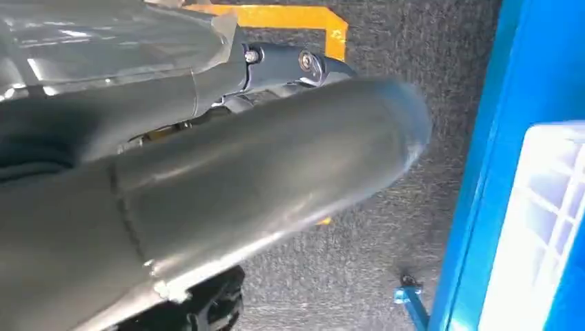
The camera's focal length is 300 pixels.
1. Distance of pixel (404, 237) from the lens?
73.3 cm
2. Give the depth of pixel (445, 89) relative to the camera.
60.3 cm
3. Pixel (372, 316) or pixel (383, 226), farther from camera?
Pixel (372, 316)
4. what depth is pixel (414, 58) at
57.5 cm
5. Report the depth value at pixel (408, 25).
55.2 cm
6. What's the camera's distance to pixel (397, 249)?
74.5 cm
